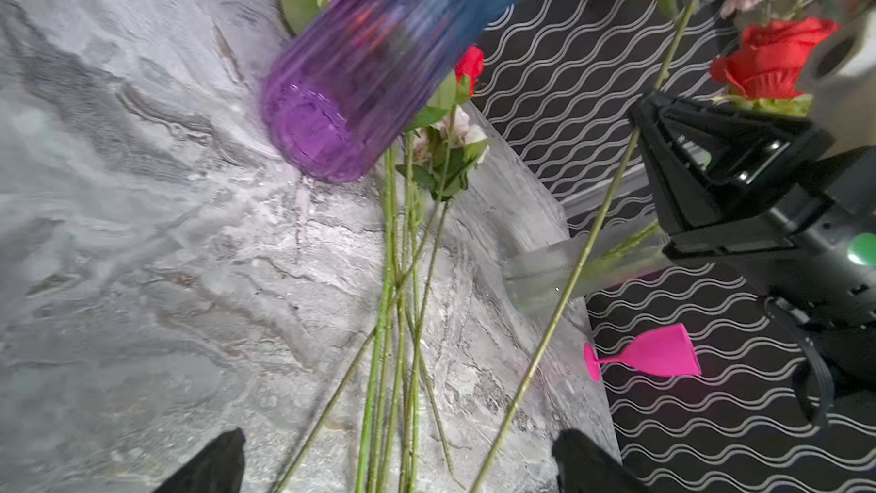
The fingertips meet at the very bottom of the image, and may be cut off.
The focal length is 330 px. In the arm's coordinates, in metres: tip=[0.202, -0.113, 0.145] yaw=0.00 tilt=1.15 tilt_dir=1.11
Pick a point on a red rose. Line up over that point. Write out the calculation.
Red rose: pixel (761, 69)
Where the gripper would land: (224, 460)
Error right in the image ~ 0.249 m
Error up in the image ~ 0.257 m
Image right, in the arm's axes = (cos(yaw), sin(yaw)) = (cos(0.00), sin(0.00)) = (1.000, 0.000)
Image up, in the arm's axes = (-sin(yaw), cos(yaw)) = (0.000, 1.000)
Move = error right * image right + error up * image up = 0.249 * (1.000, 0.000) + 0.257 * (0.000, 1.000) = (0.249, 0.257) m
Target = tip + move = (0.202, -0.113) + (0.249, 0.257) = (0.451, 0.144) m
Distance to move = sqrt(0.249**2 + 0.257**2) = 0.358 m
Already lined up (within 0.02 m)? 0.358 >= 0.02, so no
